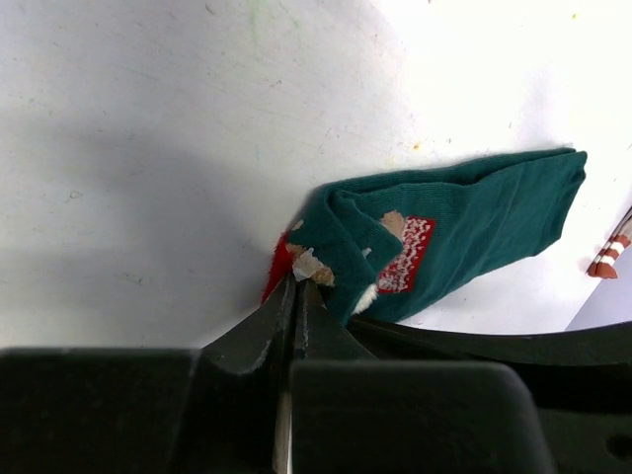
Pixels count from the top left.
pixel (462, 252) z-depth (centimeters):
20.7
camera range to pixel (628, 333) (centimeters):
13.2
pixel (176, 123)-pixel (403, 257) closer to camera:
pixel (176, 123)
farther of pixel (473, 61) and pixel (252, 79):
pixel (473, 61)
